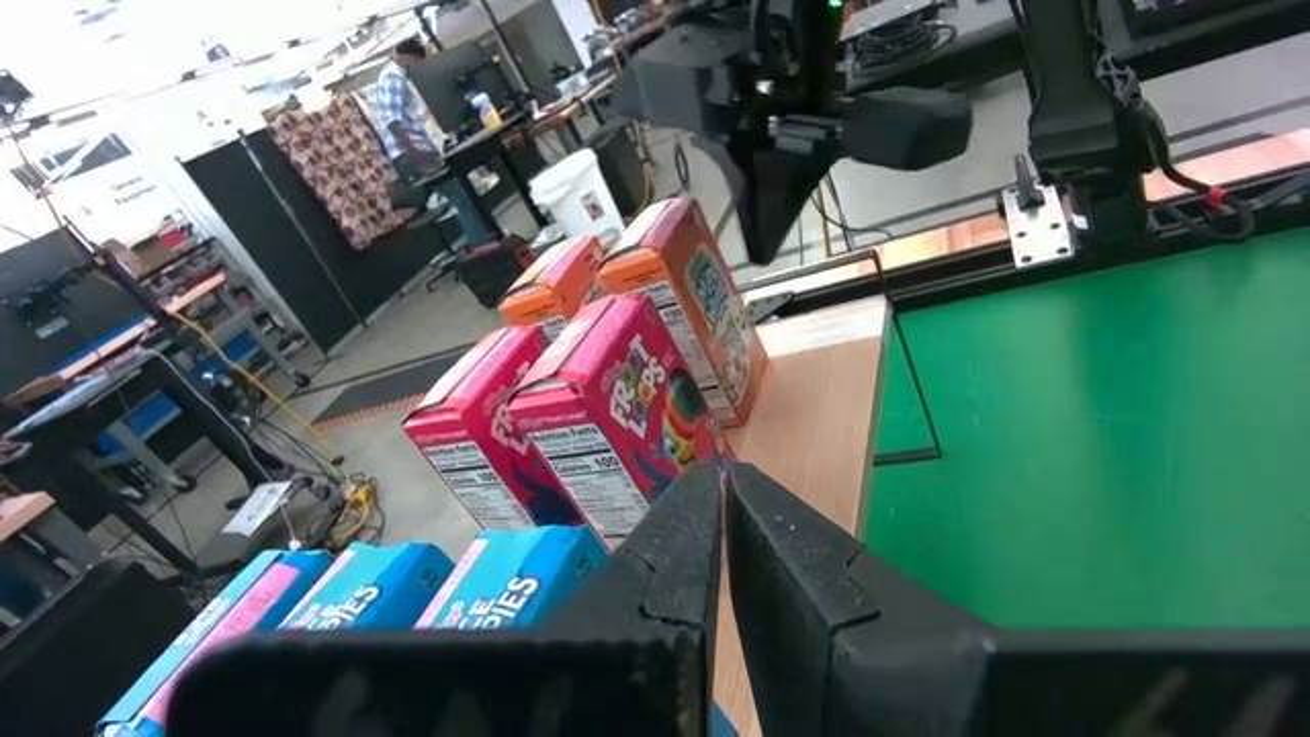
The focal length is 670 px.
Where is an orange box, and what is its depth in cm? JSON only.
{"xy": [662, 265], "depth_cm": 34.9}
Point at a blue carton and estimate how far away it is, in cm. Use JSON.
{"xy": [371, 594], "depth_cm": 19.2}
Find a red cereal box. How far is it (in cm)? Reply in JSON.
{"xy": [606, 402], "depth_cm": 26.1}
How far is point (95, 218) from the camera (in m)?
4.170
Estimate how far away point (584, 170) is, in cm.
376.8
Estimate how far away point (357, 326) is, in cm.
522.2
